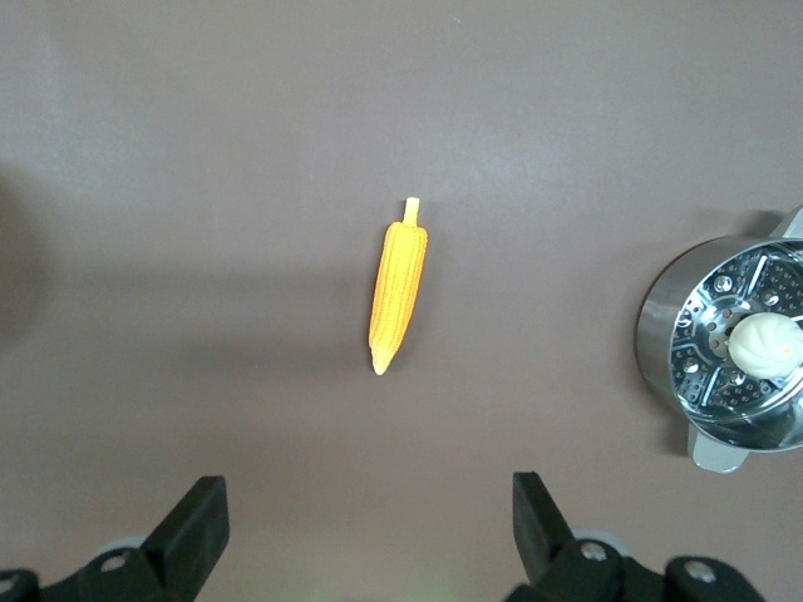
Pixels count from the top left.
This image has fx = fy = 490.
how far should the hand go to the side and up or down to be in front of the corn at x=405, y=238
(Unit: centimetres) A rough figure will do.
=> Translate 2 centimeters right and 9 centimeters up.
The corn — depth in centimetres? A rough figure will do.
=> It's about 54 centimeters away.
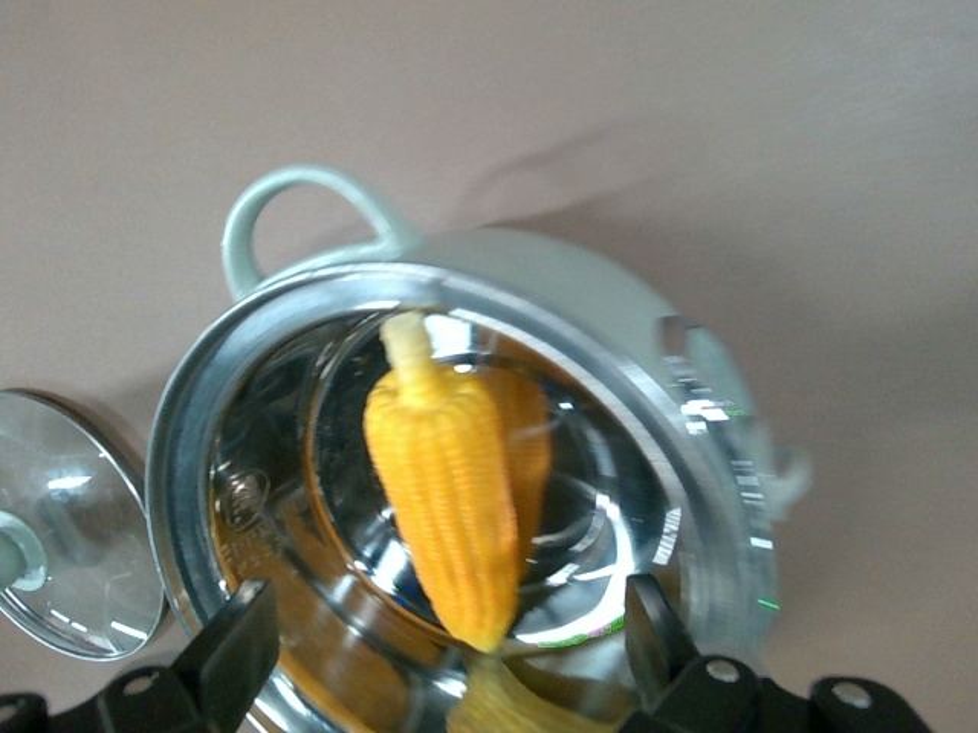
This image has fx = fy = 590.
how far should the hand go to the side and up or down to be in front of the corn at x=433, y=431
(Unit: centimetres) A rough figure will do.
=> Translate 1 centimeter left and 3 centimeters up.
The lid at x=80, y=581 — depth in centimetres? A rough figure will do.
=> It's about 44 centimeters away.
